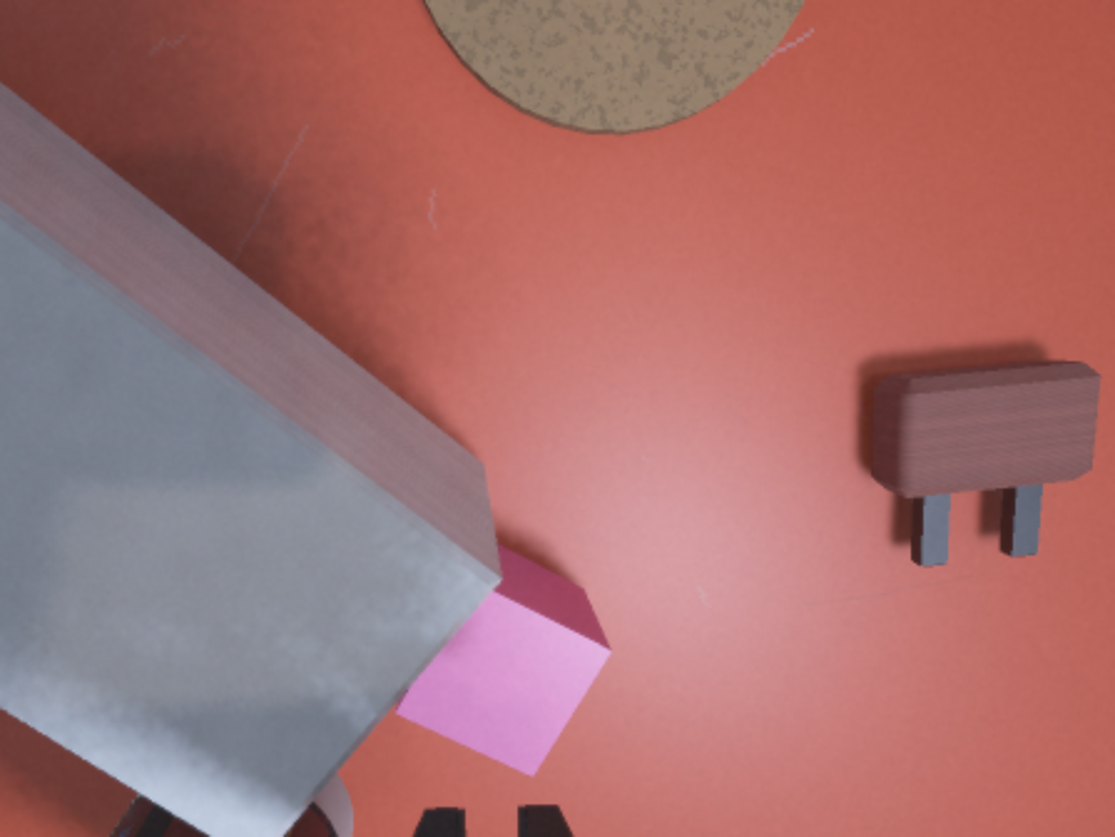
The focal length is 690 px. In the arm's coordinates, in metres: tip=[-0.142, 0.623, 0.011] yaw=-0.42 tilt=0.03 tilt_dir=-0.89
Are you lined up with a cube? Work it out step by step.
Cube: pixel (513, 668)
Where the gripper would land: (483, 689)
Gap right in the image: about 0.006 m
Gap up in the image: about 0.005 m
Image right, in the arm's axes = (cos(yaw), sin(yaw)) = (cos(-0.42), sin(-0.42)) = (0.913, -0.408)
Image up, in the arm's axes = (-sin(yaw), cos(yaw)) = (0.408, 0.913)
Move = gap right * image right + gap up * image up = 0.006 * (0.913, -0.408) + 0.005 * (0.408, 0.913) = (0.008, 0.002) m
Goal = tip + move = (-0.142, 0.623) + (0.008, 0.002) = (-0.134, 0.625) m
Length of the move = sqrt(0.008^2 + 0.002^2) = 0.008 m
Lined up (within 0.02 m)? 0.008 < 0.02, so yes
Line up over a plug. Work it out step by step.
Plug: pixel (984, 444)
Where the gripper would land: (483, 689)
Gap right in the image: about 0.111 m
Gap up in the image: about 0.043 m
Image right, in the arm's axes = (cos(yaw), sin(yaw)) = (cos(-0.42), sin(-0.42)) = (0.913, -0.408)
Image up, in the arm's axes = (-sin(yaw), cos(yaw)) = (0.408, 0.913)
Move = gap right * image right + gap up * image up = 0.111 * (0.913, -0.408) + 0.043 * (0.408, 0.913) = (0.119, -0.006) m
Goal = tip + move = (-0.142, 0.623) + (0.119, -0.006) = (-0.023, 0.617) m
Length of the move = sqrt(0.119^2 + (-0.006)^2) = 0.119 m
Lined up before the move (within 0.02 m)? 0.119 >= 0.02, so no
